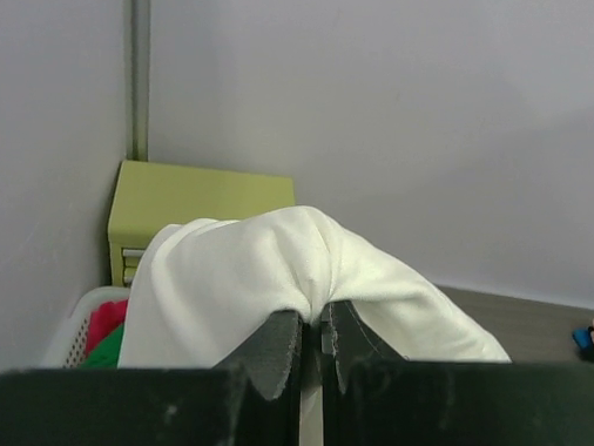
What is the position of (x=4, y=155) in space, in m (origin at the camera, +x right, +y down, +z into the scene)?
(-0.238, -0.055, 0.389)

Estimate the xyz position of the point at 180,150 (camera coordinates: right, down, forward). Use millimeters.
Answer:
(-195, -121, 790)

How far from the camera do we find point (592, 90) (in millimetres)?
706

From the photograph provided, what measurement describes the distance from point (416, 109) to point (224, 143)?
0.319m

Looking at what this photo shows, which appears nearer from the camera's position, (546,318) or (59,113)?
(59,113)

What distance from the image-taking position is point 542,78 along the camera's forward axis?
694 mm

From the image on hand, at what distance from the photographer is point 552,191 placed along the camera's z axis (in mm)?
835

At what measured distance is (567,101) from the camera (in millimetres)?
718

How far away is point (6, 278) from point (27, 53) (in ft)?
0.657

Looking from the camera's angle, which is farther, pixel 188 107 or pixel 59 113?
pixel 188 107

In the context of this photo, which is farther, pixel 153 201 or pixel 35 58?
pixel 153 201

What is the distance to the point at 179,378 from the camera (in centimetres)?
3.4

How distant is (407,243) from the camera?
0.923 meters

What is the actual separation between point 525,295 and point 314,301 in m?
1.051

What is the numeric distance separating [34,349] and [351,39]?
0.570m

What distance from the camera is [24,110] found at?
40.9 cm

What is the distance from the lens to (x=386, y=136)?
30.13 inches

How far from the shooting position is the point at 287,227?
0.467ft

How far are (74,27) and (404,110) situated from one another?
18.64 inches

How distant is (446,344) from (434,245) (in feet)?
2.666

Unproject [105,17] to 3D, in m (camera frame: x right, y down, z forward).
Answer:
(-0.226, -0.244, 0.558)

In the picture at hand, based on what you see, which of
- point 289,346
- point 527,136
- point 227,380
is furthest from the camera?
point 527,136

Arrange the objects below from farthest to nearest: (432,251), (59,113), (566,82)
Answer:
(432,251), (566,82), (59,113)
